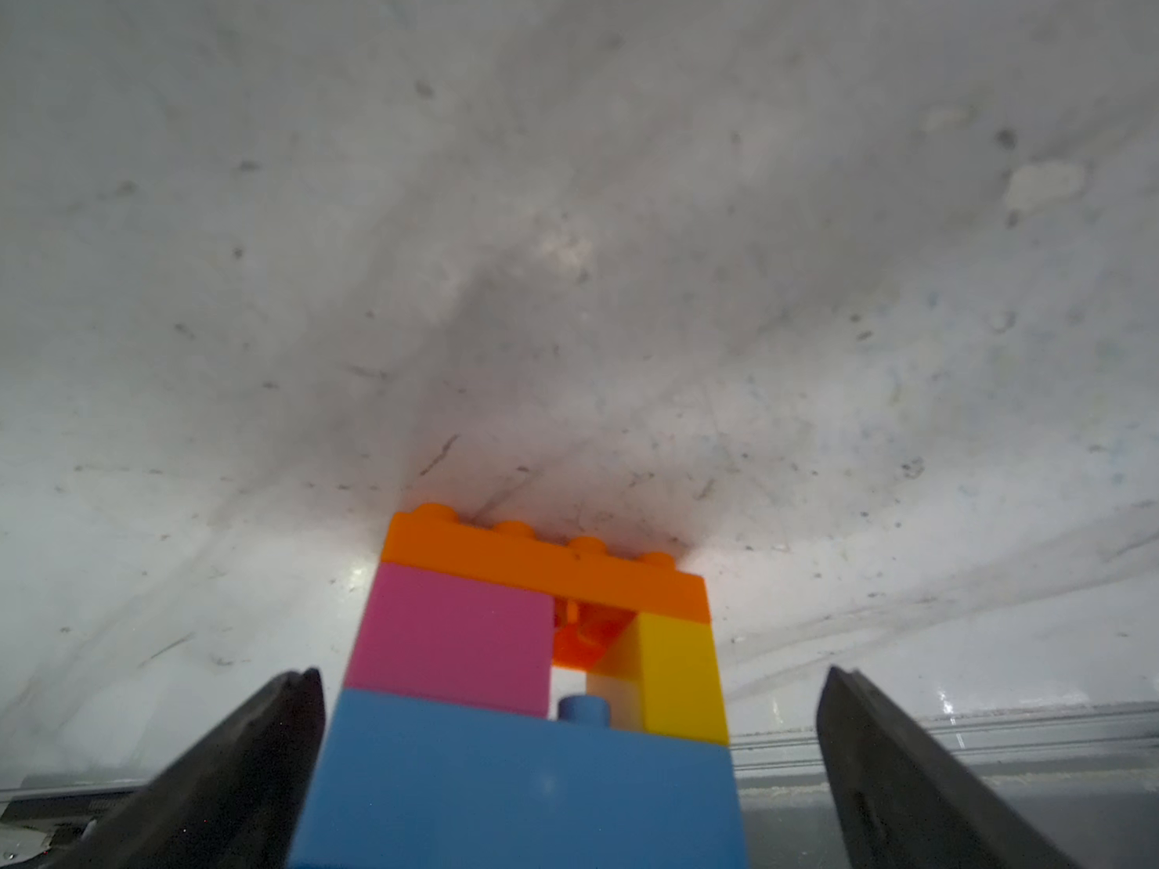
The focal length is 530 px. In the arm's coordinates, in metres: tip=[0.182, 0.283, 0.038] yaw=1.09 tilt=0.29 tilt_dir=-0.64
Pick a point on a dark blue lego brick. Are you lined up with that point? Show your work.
Dark blue lego brick: pixel (438, 785)
Spot straight below the gripper: (576, 700)
Error right in the image ≈ -0.019 m
Error up in the image ≈ 0.014 m (measured parallel to the ground, though from here the point appears below the landing spot)
Image right, in the arm's axes = (cos(yaw), sin(yaw)) = (cos(1.09), sin(1.09)) = (0.462, 0.887)
Image up, in the arm's axes = (-sin(yaw), cos(yaw)) = (-0.887, 0.462)
Move = error right * image right + error up * image up = -0.019 * (0.462, 0.887) + 0.014 * (-0.887, 0.462) = (-0.021, -0.010) m
New position = tip + move = (0.182, 0.283) + (-0.021, -0.010) = (0.161, 0.273) m
Length of the move = sqrt((-0.021)^2 + (-0.010)^2) = 0.023 m
Lined up (within 0.02 m)? 0.023 >= 0.02, so no
